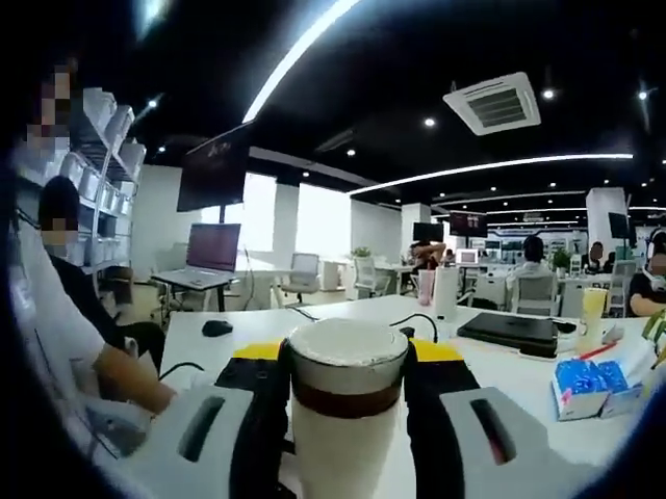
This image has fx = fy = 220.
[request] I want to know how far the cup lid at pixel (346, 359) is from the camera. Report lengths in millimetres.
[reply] 81 mm.
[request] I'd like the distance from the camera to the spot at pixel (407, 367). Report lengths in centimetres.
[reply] 8.8 cm.
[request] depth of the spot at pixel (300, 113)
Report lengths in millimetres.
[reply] 2761 mm.
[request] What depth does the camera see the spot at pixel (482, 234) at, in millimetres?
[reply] 2651 mm.
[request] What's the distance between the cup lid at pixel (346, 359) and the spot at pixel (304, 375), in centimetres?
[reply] 2.1 cm.
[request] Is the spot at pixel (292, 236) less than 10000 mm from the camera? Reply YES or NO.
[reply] YES.
